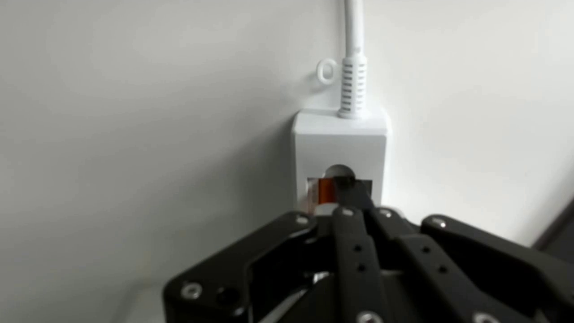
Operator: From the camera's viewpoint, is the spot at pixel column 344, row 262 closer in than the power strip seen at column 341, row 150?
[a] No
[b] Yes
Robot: b
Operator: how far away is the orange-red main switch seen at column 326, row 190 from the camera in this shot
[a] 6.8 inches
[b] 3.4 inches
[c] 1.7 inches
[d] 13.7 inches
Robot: a
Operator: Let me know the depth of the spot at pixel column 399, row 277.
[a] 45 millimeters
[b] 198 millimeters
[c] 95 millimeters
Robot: c
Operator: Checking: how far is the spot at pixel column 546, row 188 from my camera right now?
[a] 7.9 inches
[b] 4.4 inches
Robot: a
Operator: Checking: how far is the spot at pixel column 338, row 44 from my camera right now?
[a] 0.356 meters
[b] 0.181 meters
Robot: b
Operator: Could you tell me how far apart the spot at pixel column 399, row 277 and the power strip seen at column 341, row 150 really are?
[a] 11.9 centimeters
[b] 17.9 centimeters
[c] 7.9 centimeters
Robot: c
